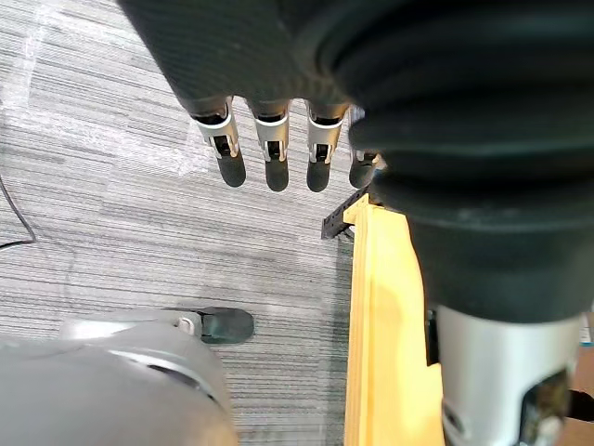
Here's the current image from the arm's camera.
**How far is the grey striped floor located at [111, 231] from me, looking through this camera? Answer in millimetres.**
510 mm.

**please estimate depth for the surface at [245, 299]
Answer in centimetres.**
About 54.4 cm.

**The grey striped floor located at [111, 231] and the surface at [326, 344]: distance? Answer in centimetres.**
Straight line: 46.1 cm.

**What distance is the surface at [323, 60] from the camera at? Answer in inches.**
Roughly 2.4 in.

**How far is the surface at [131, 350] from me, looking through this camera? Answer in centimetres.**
Looks like 18.2 cm.

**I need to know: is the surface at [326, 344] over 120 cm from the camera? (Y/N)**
N

